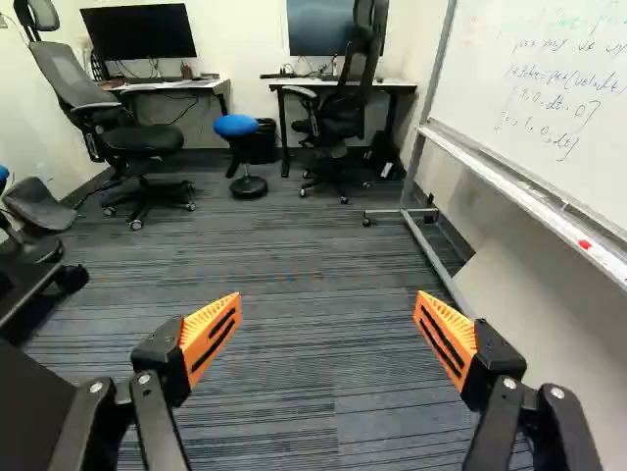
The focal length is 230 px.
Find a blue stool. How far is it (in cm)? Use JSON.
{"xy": [236, 128], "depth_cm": 162.3}
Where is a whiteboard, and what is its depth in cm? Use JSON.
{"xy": [532, 85], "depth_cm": 68.6}
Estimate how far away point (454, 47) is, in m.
1.03
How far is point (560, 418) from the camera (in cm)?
8.6
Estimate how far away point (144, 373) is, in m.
0.10
